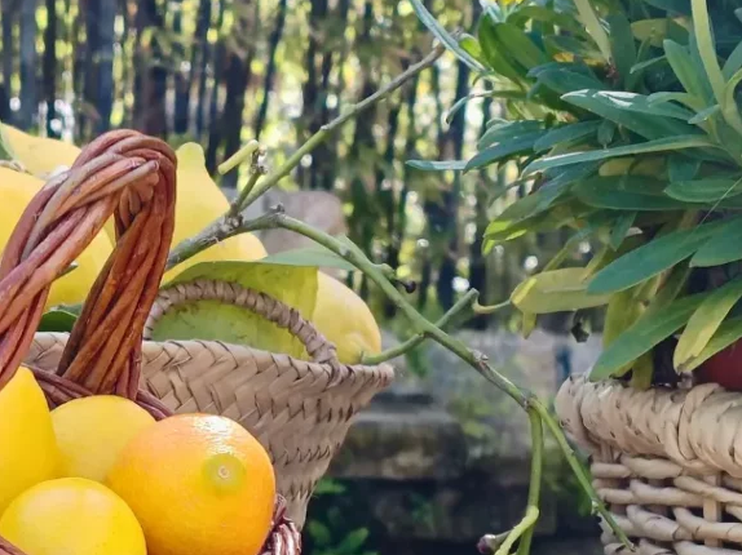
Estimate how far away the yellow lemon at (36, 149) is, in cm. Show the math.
Endpoints: (1, 129), (80, 152)
True span ≈ 6.6 cm
Span in the image = √((80 - 1)² + (152 - 129)²) = 82 px
Focal length ≈ 1400 px
Depth = focal length · true span / span in the image = 1400 · 6.6 / 82 = 112.7 cm
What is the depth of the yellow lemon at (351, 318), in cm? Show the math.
Endpoints: (317, 276), (379, 355)
True span ≈ 7.6 cm
Span in the image = √((379 - 317)² + (355 - 276)²) = 100 px
Depth = focal length · true span / span in the image = 1400 · 7.6 / 100 = 106.4 cm
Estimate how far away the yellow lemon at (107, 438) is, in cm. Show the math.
Endpoints: (52, 421), (155, 421)
True span ≈ 5.2 cm
Span in the image = 155 - 52 = 103 px
Depth = focal length · true span / span in the image = 1400 · 5.2 / 103 = 70.7 cm
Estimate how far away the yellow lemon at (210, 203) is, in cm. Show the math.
Endpoints: (188, 142), (188, 268)
True span ≈ 8.9 cm
Span in the image = 268 - 142 = 126 px
Depth = focal length · true span / span in the image = 1400 · 8.9 / 126 = 98.9 cm
